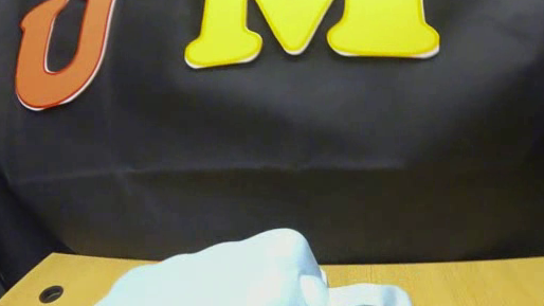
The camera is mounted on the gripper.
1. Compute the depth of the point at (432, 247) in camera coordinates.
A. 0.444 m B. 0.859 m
A
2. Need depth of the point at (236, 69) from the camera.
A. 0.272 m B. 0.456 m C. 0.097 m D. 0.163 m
B
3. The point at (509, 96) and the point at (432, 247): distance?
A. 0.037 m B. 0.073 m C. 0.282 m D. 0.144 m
C
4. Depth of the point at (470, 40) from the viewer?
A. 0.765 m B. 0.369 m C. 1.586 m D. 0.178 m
B
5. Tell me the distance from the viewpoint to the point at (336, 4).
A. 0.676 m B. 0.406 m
B
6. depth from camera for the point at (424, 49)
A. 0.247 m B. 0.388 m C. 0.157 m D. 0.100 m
B
